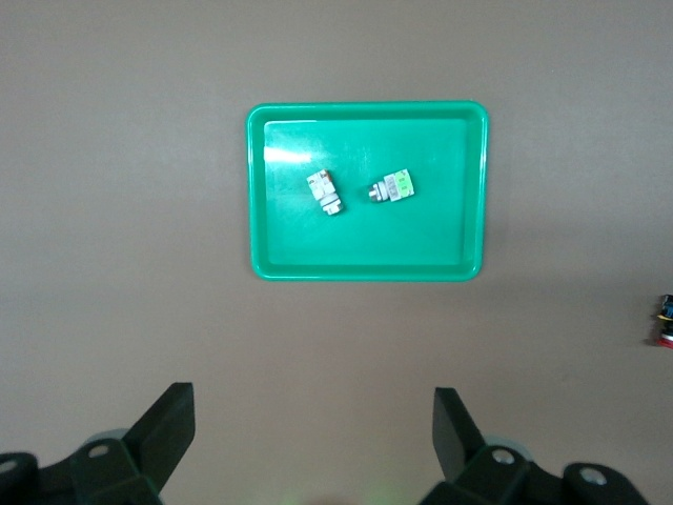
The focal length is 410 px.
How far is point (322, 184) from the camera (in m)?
0.565
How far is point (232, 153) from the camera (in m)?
0.600
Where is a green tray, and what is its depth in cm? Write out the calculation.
Location: (426, 236)
Edges: (249, 190), (484, 190)
Size in pixels = 484 - 249 = 235 px
Actual size: about 33.3 cm
Depth = focal length * actual size / size in pixels = 410 * 33.3 / 235 = 58.1 cm
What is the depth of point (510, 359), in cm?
64.1
